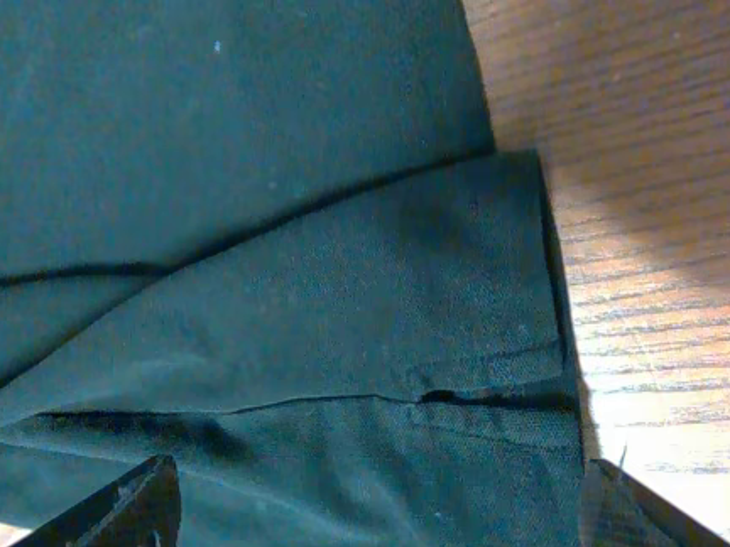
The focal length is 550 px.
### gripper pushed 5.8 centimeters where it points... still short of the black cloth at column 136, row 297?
yes

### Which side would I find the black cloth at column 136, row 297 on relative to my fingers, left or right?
left

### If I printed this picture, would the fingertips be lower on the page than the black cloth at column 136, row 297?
yes

